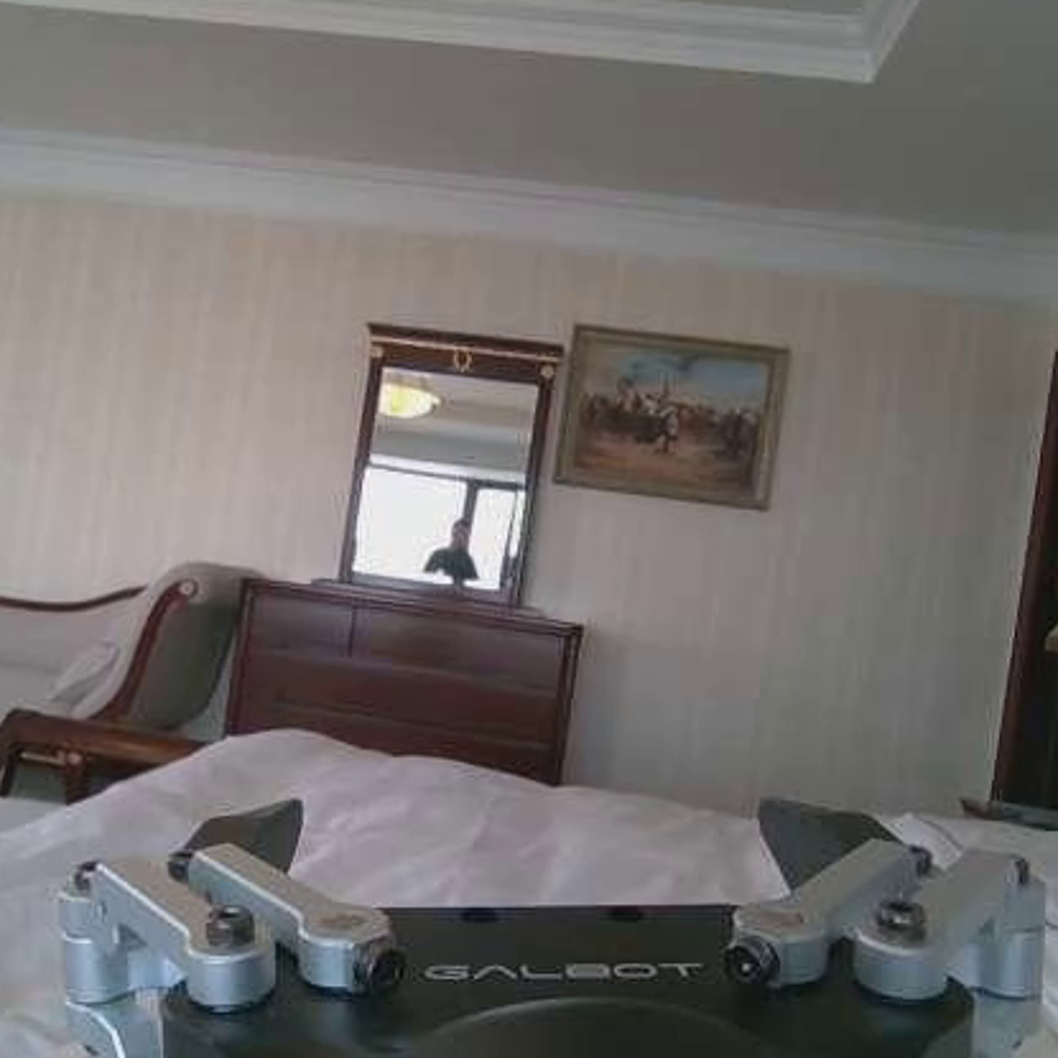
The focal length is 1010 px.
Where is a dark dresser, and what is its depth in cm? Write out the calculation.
Pixel: (449, 676)
Edge pixels: (237, 647), (569, 700)
Size in the image = sqrt((569 - 237)^2 + (700 - 647)^2) = 336 px
Actual size: about 111.8 cm
Depth = focal length * actual size / size in the image = 1010 * 111.8 / 336 = 336.1 cm
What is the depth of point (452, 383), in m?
3.739
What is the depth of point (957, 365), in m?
3.621
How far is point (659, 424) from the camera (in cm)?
370.1
